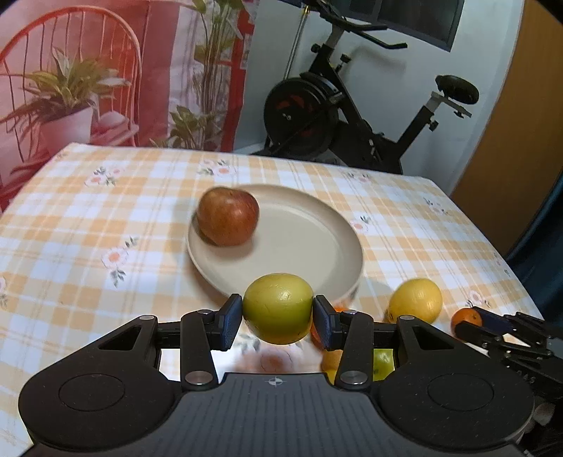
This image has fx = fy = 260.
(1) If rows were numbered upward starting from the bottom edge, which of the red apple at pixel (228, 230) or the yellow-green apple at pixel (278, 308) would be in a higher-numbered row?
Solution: the red apple
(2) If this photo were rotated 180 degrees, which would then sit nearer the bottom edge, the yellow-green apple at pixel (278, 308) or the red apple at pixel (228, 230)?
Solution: the red apple
